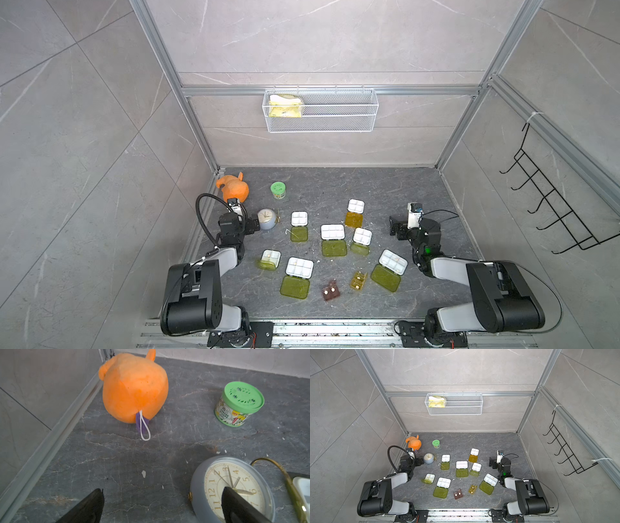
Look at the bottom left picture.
Getting the fingertips onto the green-lidded jar at (240, 403) requires moving 5.1 inches right, 1.2 inches up and 5.3 inches forward.
Compared with the fingertips, the grey clock at (219, 487) sits off to the side by 2.5 inches right.
The three-part move needed to put the fingertips on the orange plush toy at (134, 387) is 1.5 inches left, 2.4 inches up and 4.3 inches forward.
The gripper's remaining advance to be level with the grey clock at (219, 487) is 1.2 inches.
